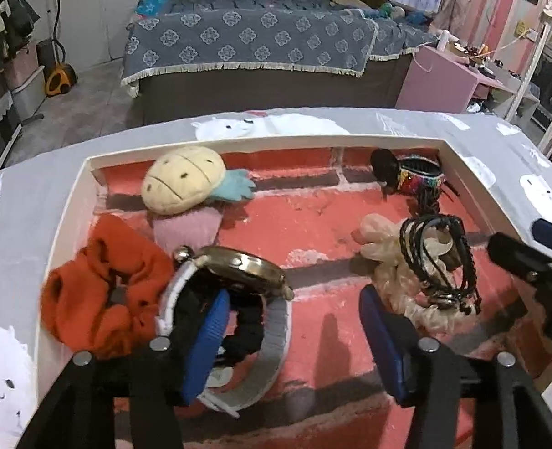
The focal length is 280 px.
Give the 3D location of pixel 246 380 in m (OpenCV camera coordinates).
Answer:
(-0.016, 0.078, 0.126)

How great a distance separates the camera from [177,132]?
254mm

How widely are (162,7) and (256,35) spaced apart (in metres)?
1.313

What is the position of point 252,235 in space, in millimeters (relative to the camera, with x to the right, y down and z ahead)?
(-16, 7, 187)

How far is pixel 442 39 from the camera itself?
1.307 m

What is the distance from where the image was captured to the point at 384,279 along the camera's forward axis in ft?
0.529

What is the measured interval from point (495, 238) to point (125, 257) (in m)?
0.203

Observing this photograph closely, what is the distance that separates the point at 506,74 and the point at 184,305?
2.227 m

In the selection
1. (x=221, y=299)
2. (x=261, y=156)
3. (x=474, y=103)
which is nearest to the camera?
(x=221, y=299)

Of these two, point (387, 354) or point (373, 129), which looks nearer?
point (387, 354)

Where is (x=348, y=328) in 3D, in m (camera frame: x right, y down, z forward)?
(0.041, 0.060, 0.151)

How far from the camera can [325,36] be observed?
1.192 metres

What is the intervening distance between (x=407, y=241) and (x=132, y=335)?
0.151 metres

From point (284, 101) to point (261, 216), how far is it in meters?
1.419

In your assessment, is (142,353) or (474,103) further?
(474,103)

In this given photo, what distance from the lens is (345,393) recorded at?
127mm

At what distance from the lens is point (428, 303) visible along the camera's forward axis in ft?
0.456

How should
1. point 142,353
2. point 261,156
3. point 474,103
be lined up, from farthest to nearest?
1. point 474,103
2. point 261,156
3. point 142,353

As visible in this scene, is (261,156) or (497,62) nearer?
(261,156)

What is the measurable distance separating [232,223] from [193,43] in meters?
1.187

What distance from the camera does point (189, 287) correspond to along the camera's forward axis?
11.6 cm

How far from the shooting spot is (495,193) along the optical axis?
0.787ft

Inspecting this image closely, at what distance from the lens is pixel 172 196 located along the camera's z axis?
156 mm
